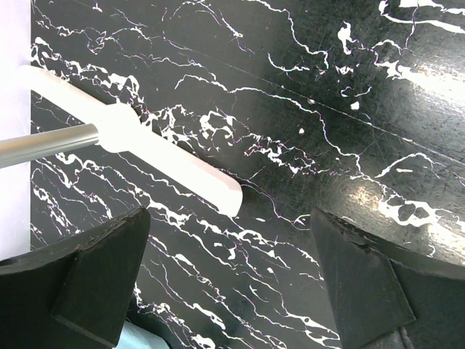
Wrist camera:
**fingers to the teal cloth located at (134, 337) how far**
15.3 inches from the fingertips.

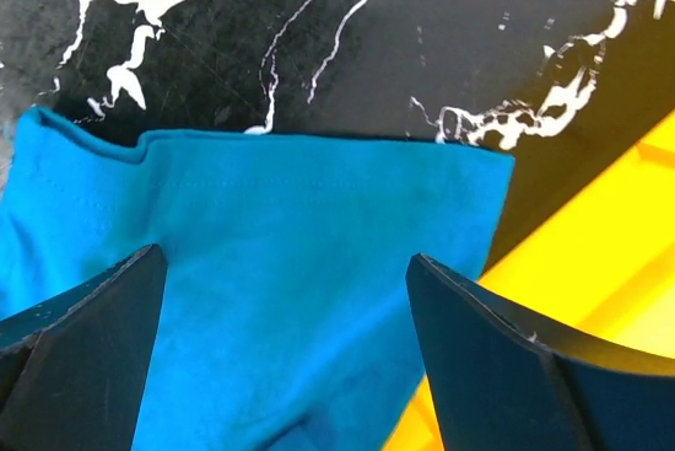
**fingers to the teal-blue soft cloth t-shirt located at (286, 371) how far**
2.1 inches from the fingertips.

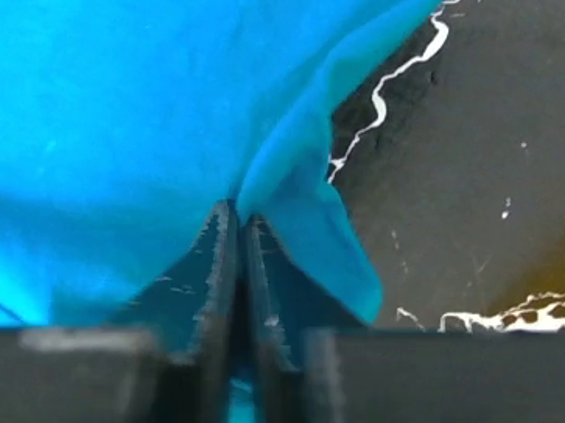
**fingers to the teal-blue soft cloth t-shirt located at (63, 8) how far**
2.6 inches from the fingertips.

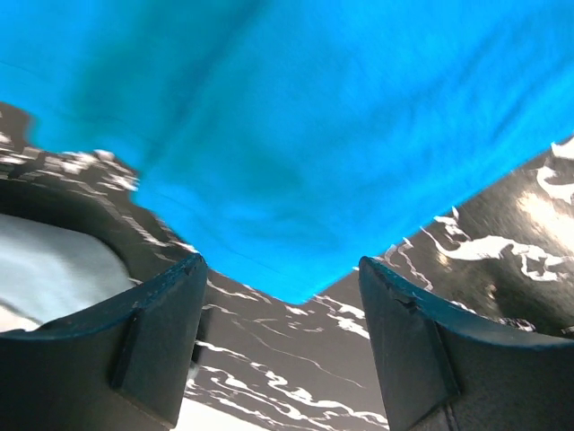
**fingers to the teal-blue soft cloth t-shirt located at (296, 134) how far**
2.2 inches from the fingertips.

